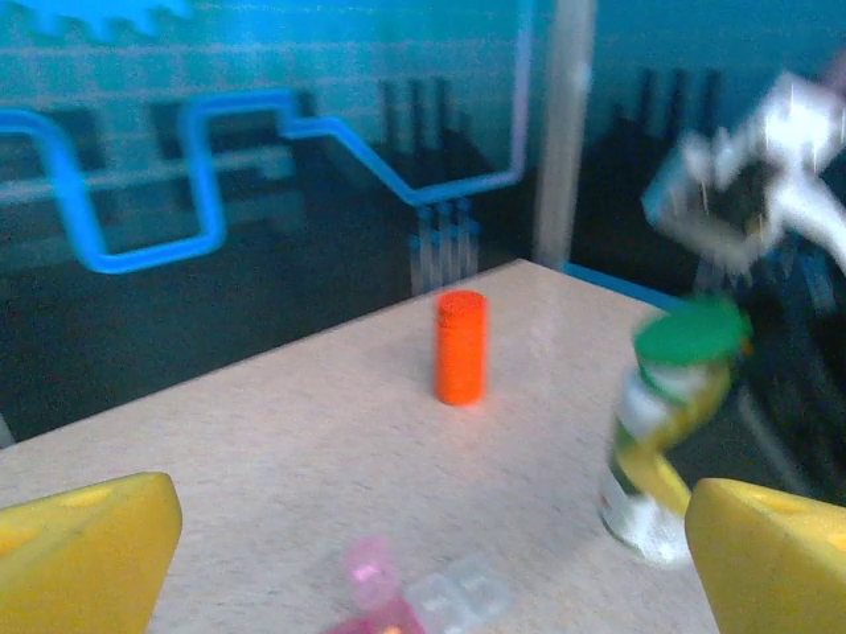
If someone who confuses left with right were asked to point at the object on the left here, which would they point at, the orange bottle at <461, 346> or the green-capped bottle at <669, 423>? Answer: the green-capped bottle
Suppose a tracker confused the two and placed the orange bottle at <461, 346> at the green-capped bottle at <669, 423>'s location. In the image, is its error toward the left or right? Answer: right
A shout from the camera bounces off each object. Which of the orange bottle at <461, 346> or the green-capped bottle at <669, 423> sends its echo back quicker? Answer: the green-capped bottle
